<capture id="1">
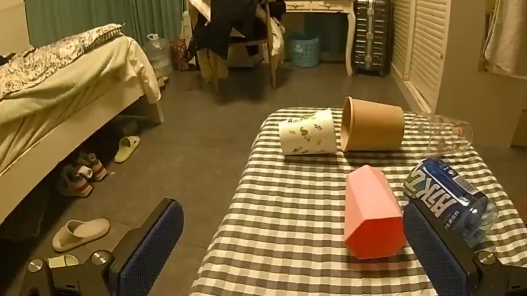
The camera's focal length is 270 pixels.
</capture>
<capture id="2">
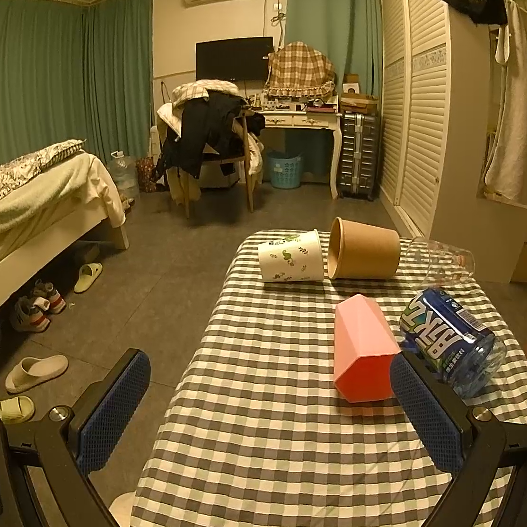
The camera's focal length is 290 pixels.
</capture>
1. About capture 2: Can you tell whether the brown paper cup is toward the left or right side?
Right
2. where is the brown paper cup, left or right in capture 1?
Right
